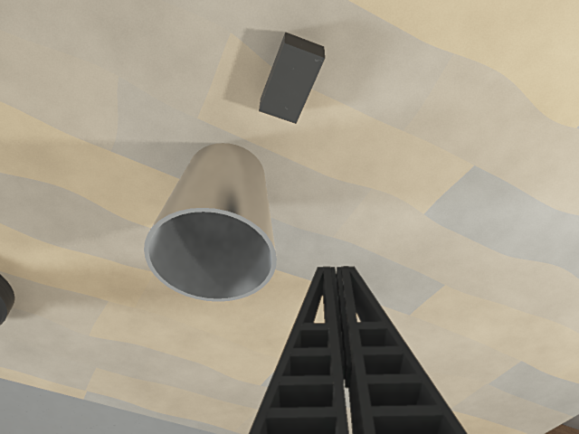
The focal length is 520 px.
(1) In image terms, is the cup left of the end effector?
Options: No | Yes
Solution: Yes
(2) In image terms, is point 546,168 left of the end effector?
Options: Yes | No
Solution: No
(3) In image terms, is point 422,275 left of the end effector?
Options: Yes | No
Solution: No
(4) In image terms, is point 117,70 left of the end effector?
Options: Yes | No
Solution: Yes
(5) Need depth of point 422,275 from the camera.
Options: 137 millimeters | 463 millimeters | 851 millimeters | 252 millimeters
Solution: 463 millimeters
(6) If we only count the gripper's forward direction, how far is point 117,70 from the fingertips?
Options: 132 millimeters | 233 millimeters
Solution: 233 millimeters
